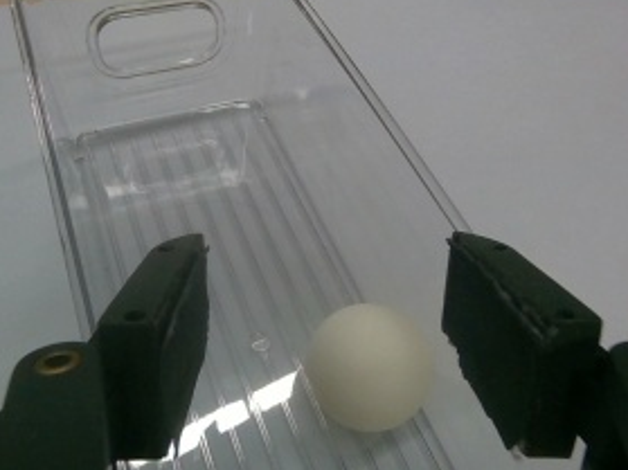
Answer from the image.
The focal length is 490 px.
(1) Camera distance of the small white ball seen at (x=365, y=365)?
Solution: 14.4 cm.
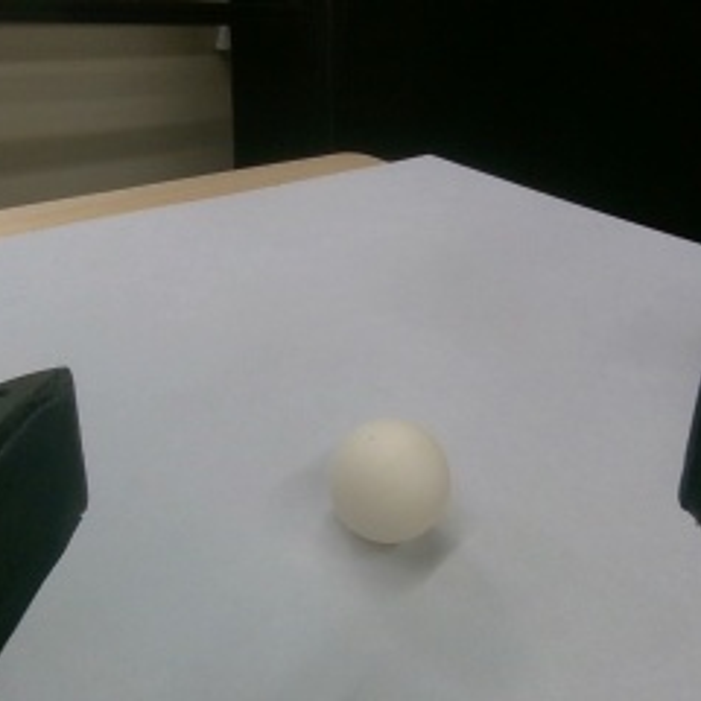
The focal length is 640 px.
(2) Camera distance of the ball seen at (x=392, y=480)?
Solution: 19.2 cm.
